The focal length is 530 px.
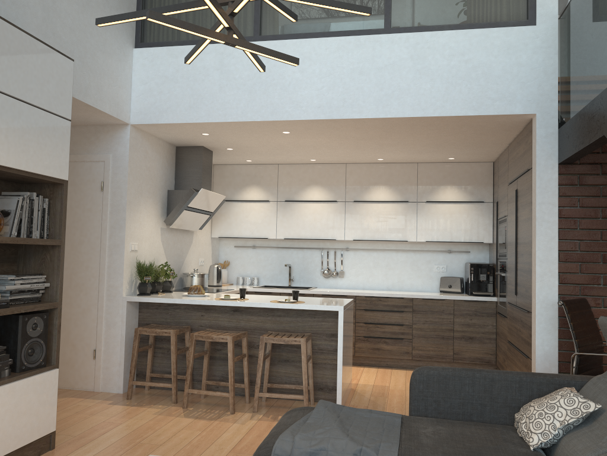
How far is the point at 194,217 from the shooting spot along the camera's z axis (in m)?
5.75

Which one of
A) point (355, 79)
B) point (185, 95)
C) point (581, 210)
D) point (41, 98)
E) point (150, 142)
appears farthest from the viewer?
point (150, 142)

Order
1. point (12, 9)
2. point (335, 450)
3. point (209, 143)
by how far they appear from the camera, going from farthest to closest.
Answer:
point (209, 143) > point (12, 9) > point (335, 450)

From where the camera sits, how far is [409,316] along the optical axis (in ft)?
19.5

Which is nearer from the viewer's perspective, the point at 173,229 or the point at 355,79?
the point at 355,79

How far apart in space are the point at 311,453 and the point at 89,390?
3.12m

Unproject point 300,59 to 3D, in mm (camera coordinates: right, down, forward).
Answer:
(-23, -1433, 4483)

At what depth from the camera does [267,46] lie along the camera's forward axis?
4.55m

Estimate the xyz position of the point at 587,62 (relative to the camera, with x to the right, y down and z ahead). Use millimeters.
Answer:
(1909, -1115, 3538)

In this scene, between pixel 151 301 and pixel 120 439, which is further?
pixel 151 301

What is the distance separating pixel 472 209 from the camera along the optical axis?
614 cm

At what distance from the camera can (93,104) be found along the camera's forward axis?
422cm

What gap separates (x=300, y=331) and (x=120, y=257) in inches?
68.4

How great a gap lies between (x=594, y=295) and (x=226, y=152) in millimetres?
3936

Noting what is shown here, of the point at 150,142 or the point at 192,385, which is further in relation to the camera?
the point at 150,142

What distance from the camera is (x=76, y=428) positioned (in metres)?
3.70

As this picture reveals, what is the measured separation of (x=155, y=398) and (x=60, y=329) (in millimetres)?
1455

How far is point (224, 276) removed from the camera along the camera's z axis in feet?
22.5

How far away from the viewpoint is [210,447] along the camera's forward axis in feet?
11.2

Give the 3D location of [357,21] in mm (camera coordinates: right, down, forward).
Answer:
(455, -1751, 4456)

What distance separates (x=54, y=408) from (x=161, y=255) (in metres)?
2.30

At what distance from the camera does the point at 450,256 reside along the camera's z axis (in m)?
6.47

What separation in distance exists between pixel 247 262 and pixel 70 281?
2.58m
